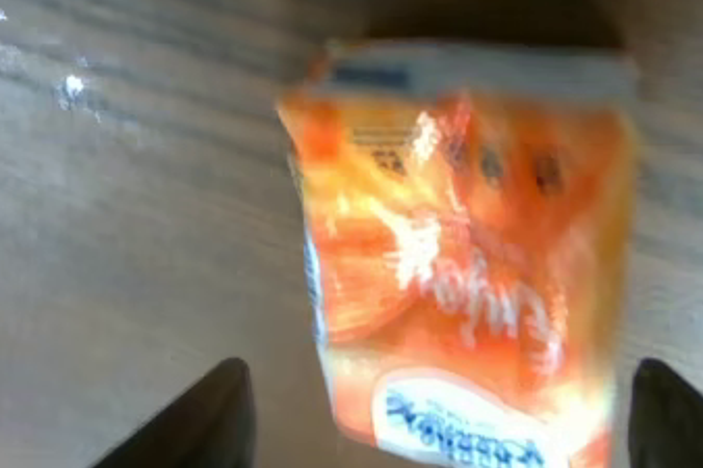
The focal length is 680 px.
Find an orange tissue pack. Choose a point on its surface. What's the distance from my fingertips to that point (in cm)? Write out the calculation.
Where the fingertips would meet: at (429, 397), depth ≈ 9.5 cm
Orange tissue pack: at (466, 140), depth ≈ 8.5 cm
Forward = object depth - fingertip depth = 8.5 - 9.5 = -1.0 cm
Right of the fingertips ≈ 0.5 cm
Down from the fingertips ≈ -3.6 cm
Straight-line distance = sqrt(forward^2 + right^2 + down^2) = sqrt((-1.0)^2 + 0.5^2 + (-3.6)^2) = 3.8 cm
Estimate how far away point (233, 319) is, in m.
0.164
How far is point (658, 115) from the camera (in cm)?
11.1
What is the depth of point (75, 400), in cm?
20.3
